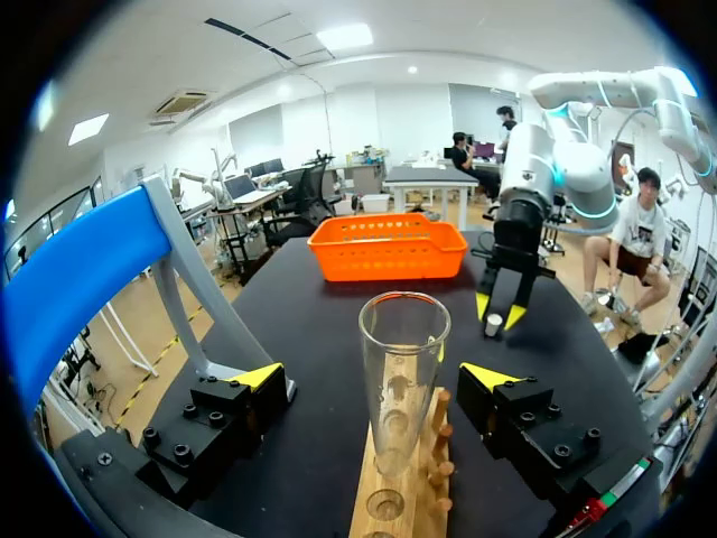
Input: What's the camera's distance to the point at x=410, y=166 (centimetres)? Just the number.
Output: 255
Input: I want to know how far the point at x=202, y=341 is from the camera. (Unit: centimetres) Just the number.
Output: 34
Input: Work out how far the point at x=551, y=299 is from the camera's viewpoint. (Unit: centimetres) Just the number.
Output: 35
